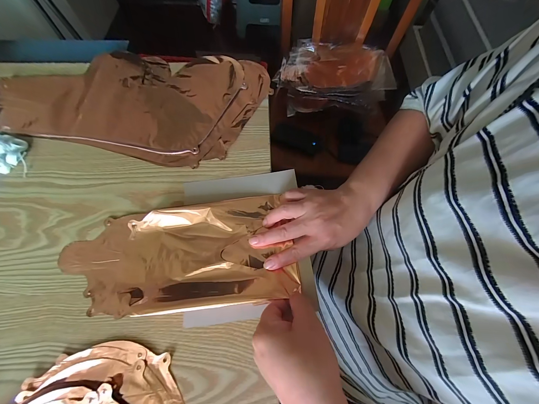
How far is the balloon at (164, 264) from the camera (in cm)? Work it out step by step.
Opposite edges: (65, 273), (287, 243)
True size ≈ 28.9 cm
Apparent size = sqrt((287 - 65)^2 + (273 - 243)^2) = 224 px
Focal length ≈ 230 px
Depth = focal length * true size / apparent size = 230 * 28.9 / 224 = 29.7 cm
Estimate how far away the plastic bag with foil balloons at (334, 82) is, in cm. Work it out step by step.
Opposite edges: (272, 79), (392, 71)
True size ≈ 39.9 cm
Apparent size = sqrt((392 - 272)^2 + (79 - 71)^2) = 120 px
Depth = focal length * true size / apparent size = 230 * 39.9 / 120 = 76.5 cm
